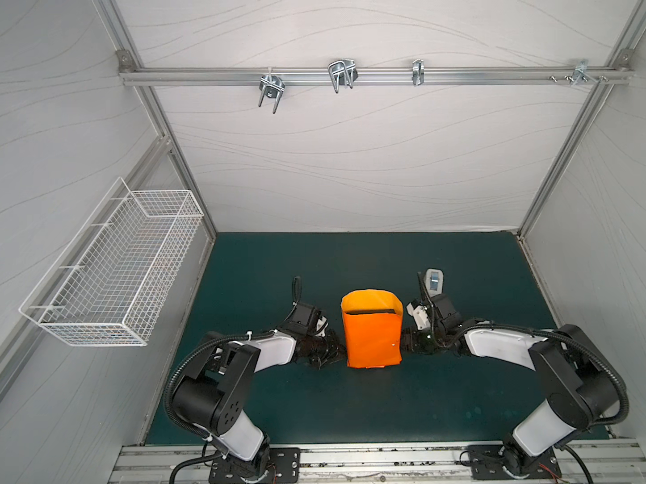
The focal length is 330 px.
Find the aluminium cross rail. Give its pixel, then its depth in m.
(600, 74), 0.829 m
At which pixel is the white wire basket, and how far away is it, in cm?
(114, 281), 70.3 cm
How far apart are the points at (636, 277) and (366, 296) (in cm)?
64.9
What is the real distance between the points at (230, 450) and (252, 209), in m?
0.818
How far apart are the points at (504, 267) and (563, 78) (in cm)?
58.0
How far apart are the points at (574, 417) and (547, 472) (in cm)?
38.1
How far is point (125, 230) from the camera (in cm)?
76.0
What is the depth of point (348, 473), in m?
0.745
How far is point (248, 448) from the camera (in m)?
0.620
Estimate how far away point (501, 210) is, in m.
1.211
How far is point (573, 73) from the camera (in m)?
0.798
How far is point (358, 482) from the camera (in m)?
0.734
